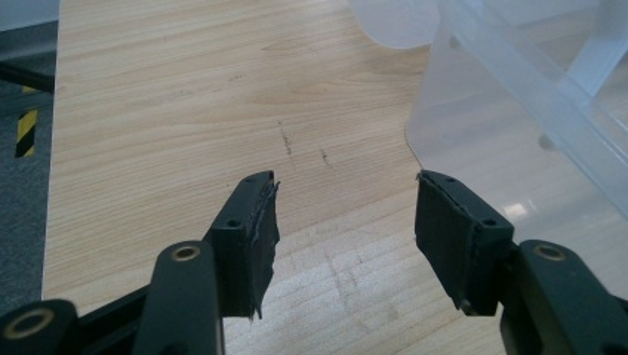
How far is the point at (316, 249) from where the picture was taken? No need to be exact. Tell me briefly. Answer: Estimated at 18cm.
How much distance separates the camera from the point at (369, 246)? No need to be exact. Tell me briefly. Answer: Somewhere near 18cm.
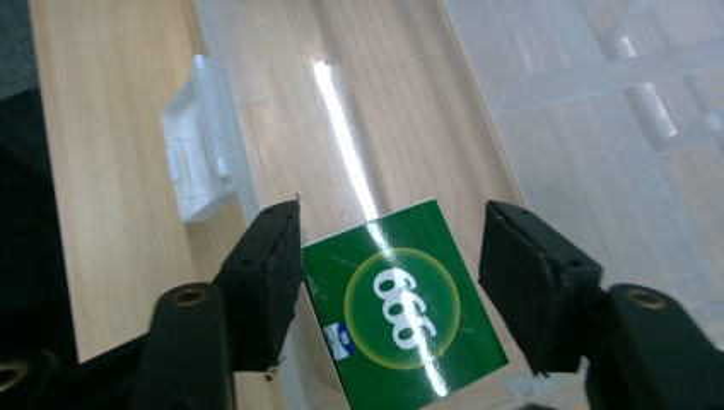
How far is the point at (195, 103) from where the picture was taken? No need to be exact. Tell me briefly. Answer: Estimated at 20cm.
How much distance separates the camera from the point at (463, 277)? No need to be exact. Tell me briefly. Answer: Somewhere near 18cm.
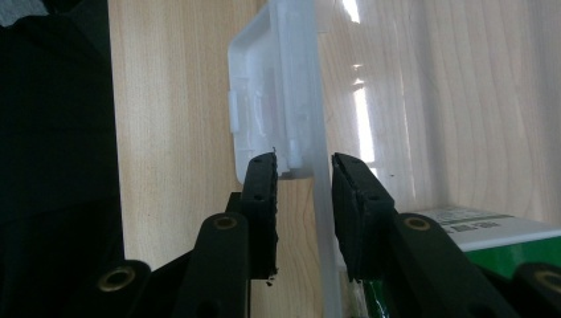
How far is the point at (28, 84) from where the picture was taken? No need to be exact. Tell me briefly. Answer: Estimated at 23cm.
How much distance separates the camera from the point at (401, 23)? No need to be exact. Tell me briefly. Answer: Somewhere near 19cm.
